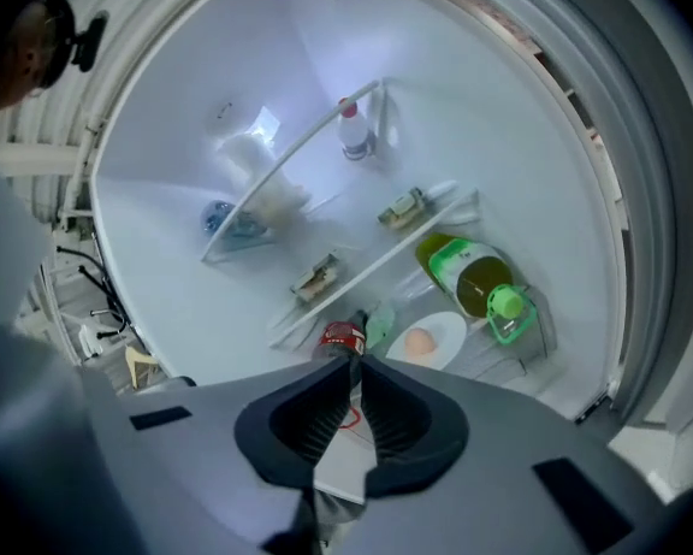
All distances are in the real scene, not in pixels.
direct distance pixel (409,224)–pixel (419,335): 216 millimetres
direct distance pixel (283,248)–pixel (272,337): 303 millimetres
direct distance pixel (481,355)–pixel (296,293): 372 millimetres
